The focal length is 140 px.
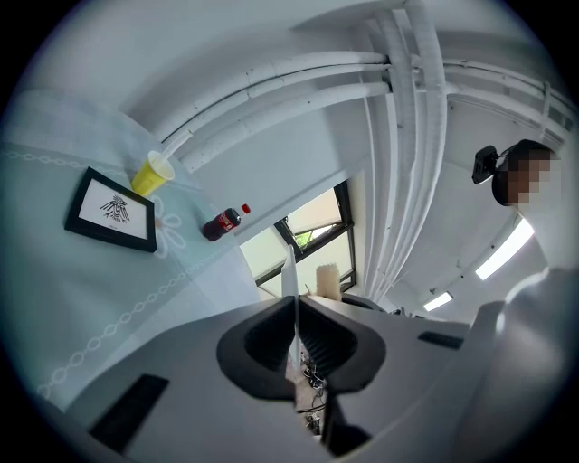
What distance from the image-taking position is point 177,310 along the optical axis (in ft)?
0.55

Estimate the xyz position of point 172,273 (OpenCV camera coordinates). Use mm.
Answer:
(-218, 78, 200)

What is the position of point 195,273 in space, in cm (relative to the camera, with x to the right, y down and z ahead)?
(-21.1, 9.4, 26.1)

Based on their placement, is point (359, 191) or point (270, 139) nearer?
point (270, 139)

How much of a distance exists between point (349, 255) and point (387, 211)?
1.39 m

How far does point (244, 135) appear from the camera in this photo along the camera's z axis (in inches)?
18.87

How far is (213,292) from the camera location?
0.28m

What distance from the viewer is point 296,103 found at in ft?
1.50

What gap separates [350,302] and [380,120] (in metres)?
1.30

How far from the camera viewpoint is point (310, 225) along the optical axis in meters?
1.92

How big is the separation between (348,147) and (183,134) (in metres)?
1.05

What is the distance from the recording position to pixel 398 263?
5.373 ft

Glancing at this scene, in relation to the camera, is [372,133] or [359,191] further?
[359,191]

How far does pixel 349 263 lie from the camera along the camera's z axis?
2.78 meters

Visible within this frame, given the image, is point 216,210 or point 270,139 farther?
point 270,139

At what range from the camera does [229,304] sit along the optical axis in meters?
0.30

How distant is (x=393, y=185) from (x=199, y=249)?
1527mm
